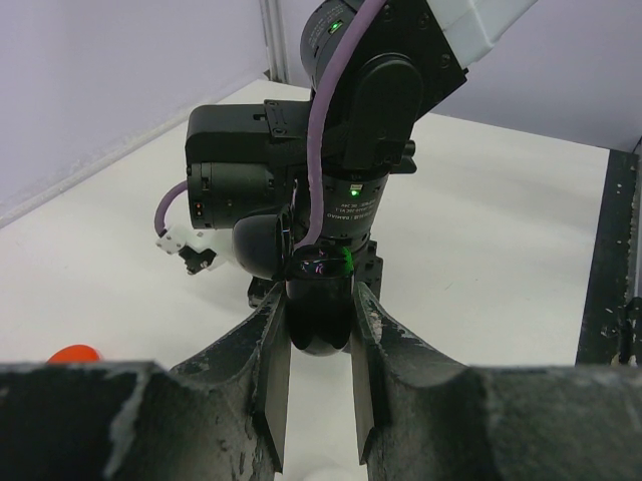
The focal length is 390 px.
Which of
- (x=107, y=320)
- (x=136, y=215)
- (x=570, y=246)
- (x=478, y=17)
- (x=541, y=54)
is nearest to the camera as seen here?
(x=478, y=17)

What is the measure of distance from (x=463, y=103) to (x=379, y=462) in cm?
78.4

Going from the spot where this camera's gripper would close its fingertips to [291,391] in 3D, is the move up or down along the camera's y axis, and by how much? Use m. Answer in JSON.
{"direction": "down", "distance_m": 0.116}

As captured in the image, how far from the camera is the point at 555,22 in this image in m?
0.602

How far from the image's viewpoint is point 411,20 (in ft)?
0.563

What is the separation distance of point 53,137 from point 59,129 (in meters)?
0.015

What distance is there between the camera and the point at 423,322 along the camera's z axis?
39.3cm

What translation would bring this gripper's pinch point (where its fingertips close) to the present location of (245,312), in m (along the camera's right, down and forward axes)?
(-0.084, 0.057, 0.264)

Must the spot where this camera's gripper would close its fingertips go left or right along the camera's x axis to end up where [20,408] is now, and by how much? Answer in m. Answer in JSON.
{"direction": "left", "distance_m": 0.023}

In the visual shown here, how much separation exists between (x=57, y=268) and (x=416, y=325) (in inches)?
16.97

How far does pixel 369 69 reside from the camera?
17.6cm

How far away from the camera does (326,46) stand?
18.7 cm

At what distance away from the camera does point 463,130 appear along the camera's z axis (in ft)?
2.183

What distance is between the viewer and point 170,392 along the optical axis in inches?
1.51

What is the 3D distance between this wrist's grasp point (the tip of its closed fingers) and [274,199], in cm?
8.9

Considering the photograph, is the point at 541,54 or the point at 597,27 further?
the point at 541,54

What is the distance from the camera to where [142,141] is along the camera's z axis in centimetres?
68.4

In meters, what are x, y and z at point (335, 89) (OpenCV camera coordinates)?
(0.004, -0.072, 0.188)

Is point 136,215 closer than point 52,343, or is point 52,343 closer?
point 52,343

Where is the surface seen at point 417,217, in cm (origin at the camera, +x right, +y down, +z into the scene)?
(11.8, -2.8, 50.9)

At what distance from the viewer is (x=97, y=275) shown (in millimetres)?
463

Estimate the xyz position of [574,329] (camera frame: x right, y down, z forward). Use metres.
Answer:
(0.241, 0.087, 0.378)

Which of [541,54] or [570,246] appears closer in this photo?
[570,246]

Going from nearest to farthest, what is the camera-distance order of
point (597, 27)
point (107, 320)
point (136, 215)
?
point (107, 320) → point (136, 215) → point (597, 27)

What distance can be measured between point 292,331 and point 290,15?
0.867 meters

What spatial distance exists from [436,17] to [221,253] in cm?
21.3

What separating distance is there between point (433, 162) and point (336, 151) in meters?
0.431
